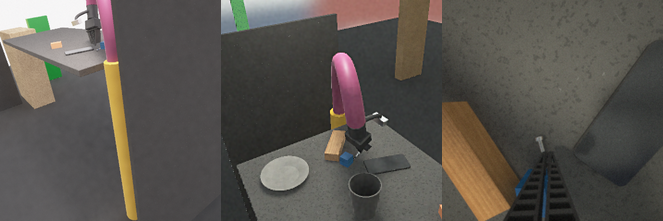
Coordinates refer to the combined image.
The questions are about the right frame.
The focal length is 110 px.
I need to point straight at the block located at 470,158. How much left/right, how much up/down? No need to be exact.

9 centimeters to the left, 1 centimeter down

How far must the fingertips go to be at the phone? No need to be exact.

approx. 11 centimeters

What's the range from the camera to the block located at 470,158? No need to be exact.

approx. 13 centimeters

Is the bolt on the gripper's right or left side?

left

Report the distance the bolt lies ahead of the fingertips along the gripper's heading. No need to be exact.

approx. 2 centimeters

